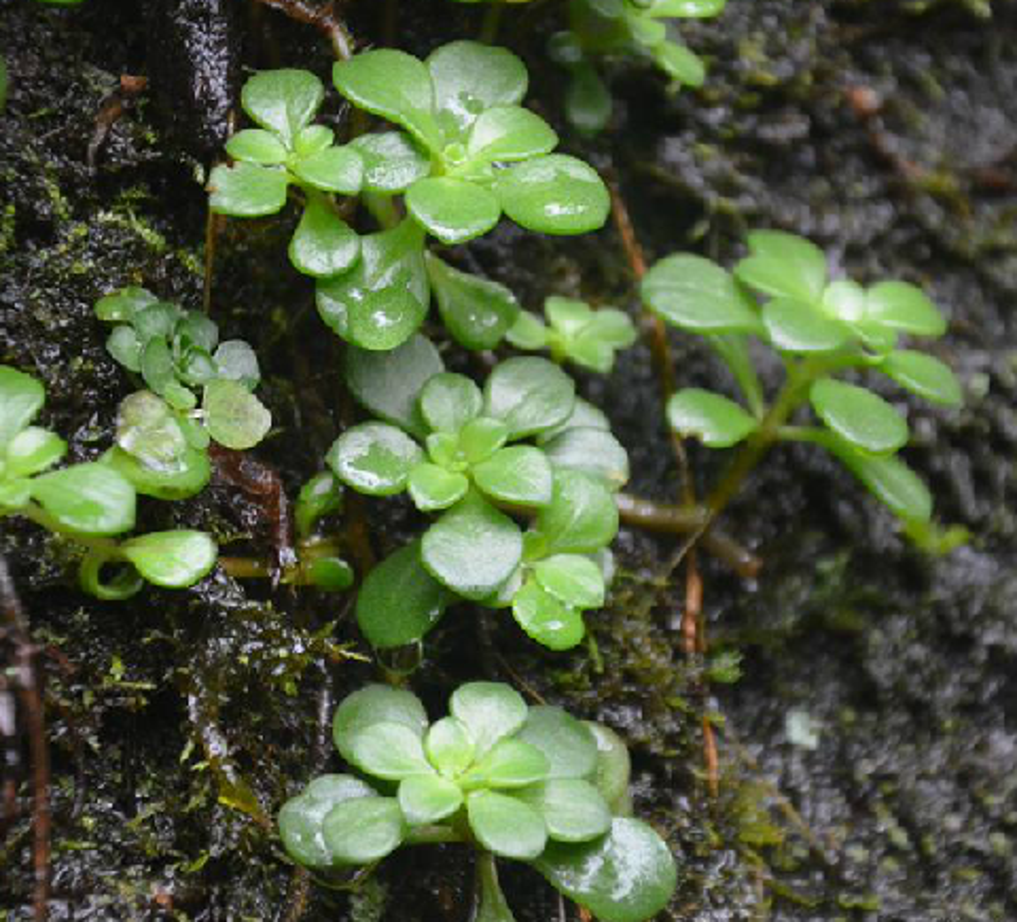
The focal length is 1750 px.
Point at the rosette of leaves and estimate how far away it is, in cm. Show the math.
Location: (808, 359)
Edge pixels: (659, 261), (931, 499)
Size in pixels = √((931 − 659)² + (499 − 261)²) = 361 px
Real size ≈ 4.5 cm
Depth = focal length × real size ÷ size in pixels = 1750 × 4.5 ÷ 361 = 21.8 cm
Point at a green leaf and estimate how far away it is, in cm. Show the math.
Location: (380, 291)
Edge pixels: (348, 340), (418, 227)
Size in pixels = √((418 − 348)² + (340 − 227)²) = 133 px
Real size ≈ 1.5 cm
Depth = focal length × real size ÷ size in pixels = 1750 × 1.5 ÷ 133 = 19.7 cm
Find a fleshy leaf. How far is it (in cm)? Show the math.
Location: (698, 295)
Edge pixels: (647, 274), (757, 321)
Size in pixels = √((757 − 647)² + (321 − 274)²) = 120 px
Real size ≈ 1.5 cm
Depth = focal length × real size ÷ size in pixels = 1750 × 1.5 ÷ 120 = 21.9 cm
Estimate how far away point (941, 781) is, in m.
0.23
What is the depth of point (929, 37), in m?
0.27
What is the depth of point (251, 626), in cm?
19.1
